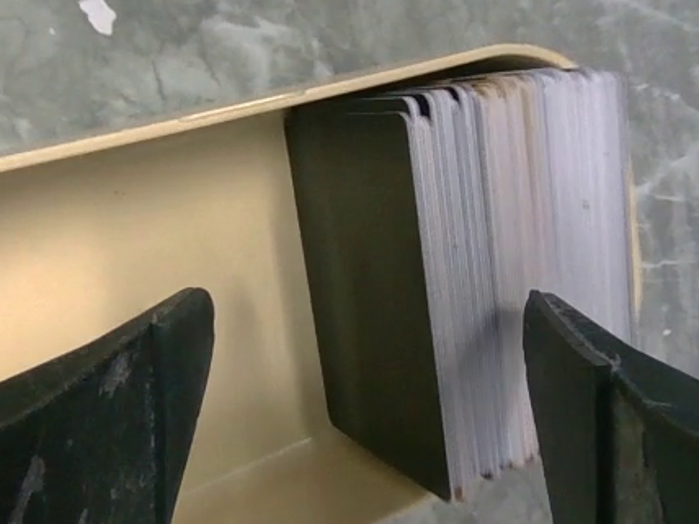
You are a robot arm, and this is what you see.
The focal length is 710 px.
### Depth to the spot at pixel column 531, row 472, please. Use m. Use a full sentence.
In this image, the depth of the spot at pixel column 531, row 472 is roughly 0.243 m.

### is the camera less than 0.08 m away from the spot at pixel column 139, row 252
No.

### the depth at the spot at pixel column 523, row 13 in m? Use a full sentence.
The scene depth at the spot at pixel column 523, row 13 is 0.208 m.

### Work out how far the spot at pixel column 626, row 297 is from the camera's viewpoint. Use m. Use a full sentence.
The scene depth at the spot at pixel column 626, row 297 is 0.170 m.

